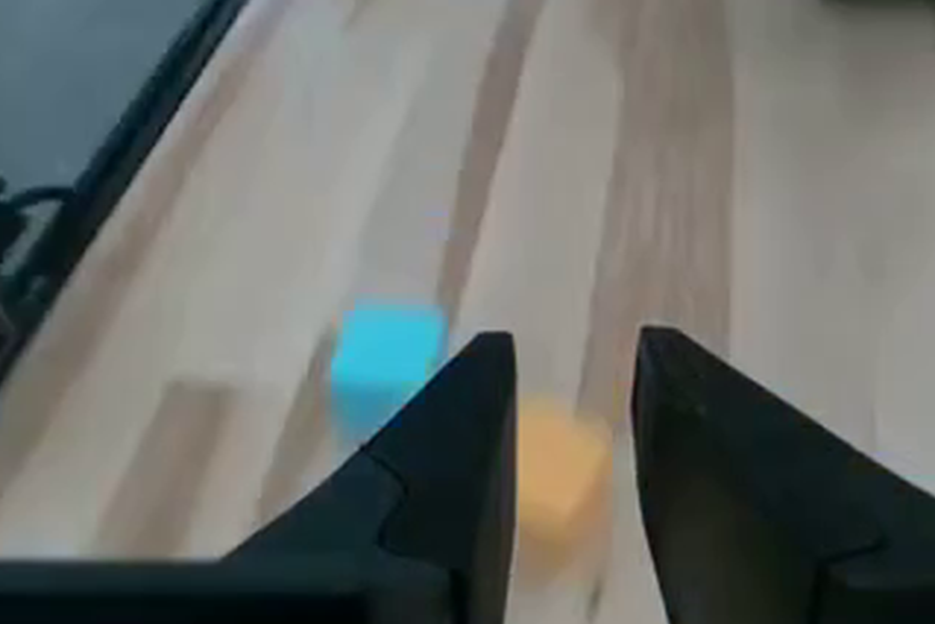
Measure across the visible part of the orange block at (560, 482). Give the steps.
Physical size ≈ 3.6 cm
Edge pixels: (554, 555), (567, 412)
Size in pixels = √((567 − 554)² + (555 − 412)²) = 144 px
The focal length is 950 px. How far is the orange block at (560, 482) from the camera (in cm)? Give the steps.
Distance = focal length × physical size ÷ size in pixels = 950 × 3.6 ÷ 144 = 23.8 cm
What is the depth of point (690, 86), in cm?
39.6
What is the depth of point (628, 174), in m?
0.359
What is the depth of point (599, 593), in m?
0.247
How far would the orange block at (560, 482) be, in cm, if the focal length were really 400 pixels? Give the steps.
Distance = focal length × physical size ÷ size in pixels = 400 × 3.6 ÷ 144 = 10.0 cm
